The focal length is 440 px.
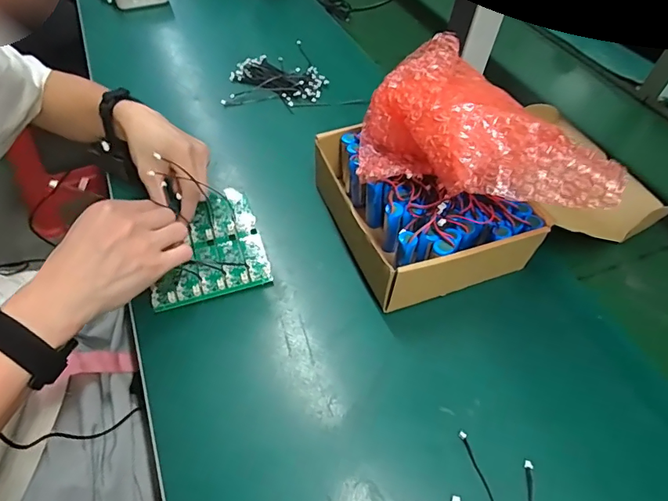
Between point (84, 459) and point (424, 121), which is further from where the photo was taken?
point (84, 459)

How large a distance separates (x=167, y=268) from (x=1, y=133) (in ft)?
1.159

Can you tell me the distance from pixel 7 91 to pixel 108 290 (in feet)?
1.152

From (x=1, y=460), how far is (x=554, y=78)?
110.2 centimetres

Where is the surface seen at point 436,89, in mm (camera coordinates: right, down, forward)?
(88, -138, 380)

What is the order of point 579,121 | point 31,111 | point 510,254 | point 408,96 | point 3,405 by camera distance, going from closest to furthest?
point 3,405, point 408,96, point 510,254, point 31,111, point 579,121

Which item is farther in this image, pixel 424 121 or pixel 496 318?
pixel 496 318

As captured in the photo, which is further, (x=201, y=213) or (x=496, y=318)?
(x=201, y=213)

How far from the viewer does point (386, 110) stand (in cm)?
42.5

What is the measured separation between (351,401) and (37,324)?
27.3cm

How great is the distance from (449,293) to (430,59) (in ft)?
0.747

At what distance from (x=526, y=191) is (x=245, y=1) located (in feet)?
2.551

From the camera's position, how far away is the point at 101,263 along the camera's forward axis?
36.5cm

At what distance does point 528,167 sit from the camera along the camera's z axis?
368 mm

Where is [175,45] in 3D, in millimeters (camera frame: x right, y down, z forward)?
(-308, -396, 858)

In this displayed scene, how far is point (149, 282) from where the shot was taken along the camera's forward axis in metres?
0.391

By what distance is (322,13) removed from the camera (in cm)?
88.7

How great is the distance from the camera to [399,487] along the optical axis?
364mm

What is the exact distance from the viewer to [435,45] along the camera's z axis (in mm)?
415

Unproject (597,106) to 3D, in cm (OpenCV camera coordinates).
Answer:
(50.3, -27.6, 84.8)

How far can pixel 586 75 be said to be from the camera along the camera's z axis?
2.870 feet

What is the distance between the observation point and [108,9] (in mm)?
849

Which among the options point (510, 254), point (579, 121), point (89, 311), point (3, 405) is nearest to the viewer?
point (3, 405)
